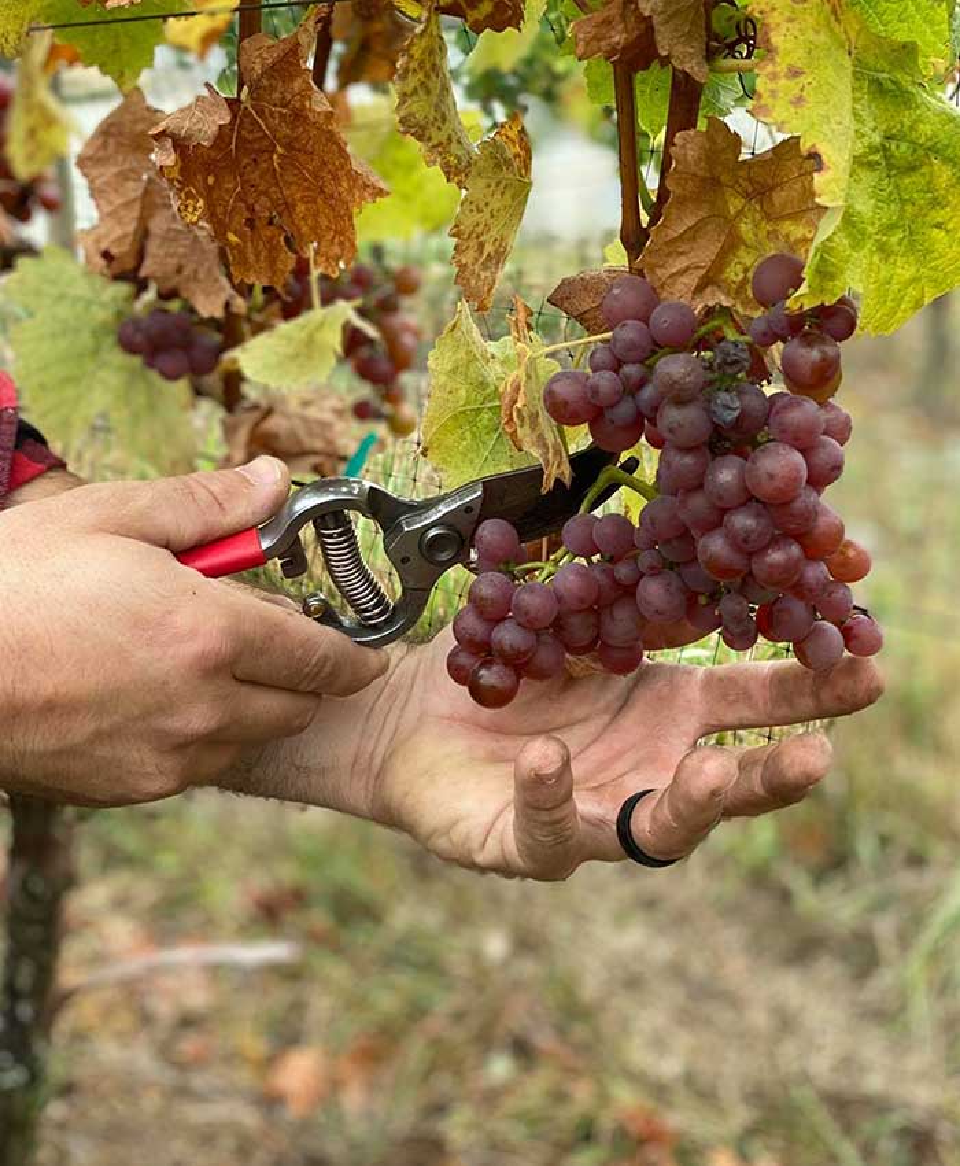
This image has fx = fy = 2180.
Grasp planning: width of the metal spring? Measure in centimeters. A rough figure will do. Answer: 1
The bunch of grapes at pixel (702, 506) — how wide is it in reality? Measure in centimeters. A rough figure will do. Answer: 11
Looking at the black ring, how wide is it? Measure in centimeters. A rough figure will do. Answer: 2
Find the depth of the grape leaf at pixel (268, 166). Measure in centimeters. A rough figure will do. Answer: 65
